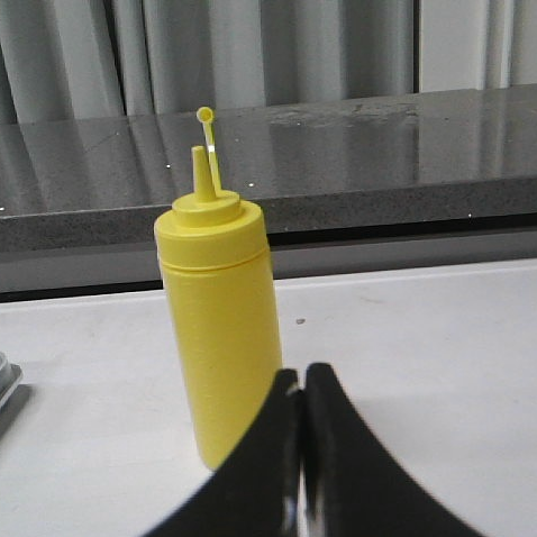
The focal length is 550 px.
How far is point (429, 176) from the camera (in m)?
0.595
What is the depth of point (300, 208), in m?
0.576
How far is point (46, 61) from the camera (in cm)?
110.4
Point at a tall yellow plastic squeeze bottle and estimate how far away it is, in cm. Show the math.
Location: (212, 247)
Endpoints: (168, 295), (271, 276)
Size in pixels = √((271 − 168)² + (295 − 276)²) = 105 px
True size ≈ 5.9 cm
Depth = focal length × true size / size in pixels = 550 × 5.9 / 105 = 30.9 cm
